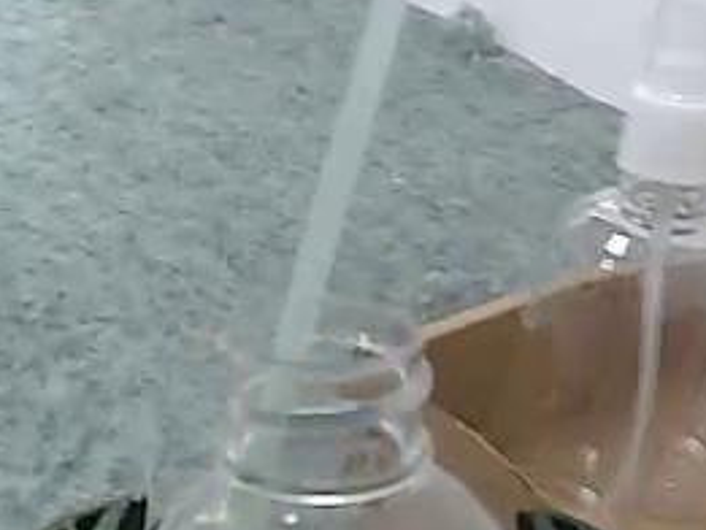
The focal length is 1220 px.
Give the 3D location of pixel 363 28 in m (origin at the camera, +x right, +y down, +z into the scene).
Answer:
(0.005, -0.112, 0.576)

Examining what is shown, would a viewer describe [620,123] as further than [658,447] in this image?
Yes

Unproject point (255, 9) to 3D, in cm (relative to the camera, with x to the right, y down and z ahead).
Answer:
(-4.5, -11.9, 56.8)

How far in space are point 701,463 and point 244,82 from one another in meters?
0.26

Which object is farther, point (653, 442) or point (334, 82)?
point (334, 82)

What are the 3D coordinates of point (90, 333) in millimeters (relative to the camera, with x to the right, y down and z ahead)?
(-76, 20, 351)

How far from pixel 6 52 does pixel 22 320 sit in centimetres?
17.6

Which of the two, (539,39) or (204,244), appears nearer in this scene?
(204,244)

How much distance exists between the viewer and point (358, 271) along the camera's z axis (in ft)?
1.32

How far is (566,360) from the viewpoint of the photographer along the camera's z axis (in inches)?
11.89

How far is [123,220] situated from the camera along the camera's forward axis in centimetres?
40.2

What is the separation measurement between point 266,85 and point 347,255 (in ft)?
0.41

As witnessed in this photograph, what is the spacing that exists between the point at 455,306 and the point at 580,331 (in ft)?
0.34

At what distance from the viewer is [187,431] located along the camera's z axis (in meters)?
0.32

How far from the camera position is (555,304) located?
0.29 m

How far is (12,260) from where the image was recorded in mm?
372

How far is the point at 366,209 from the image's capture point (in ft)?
1.44

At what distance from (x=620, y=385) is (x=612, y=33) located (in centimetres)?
27.0

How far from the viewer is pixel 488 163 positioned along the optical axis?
483mm

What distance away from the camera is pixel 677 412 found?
1.069ft

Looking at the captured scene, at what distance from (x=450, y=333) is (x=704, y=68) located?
9.3 centimetres
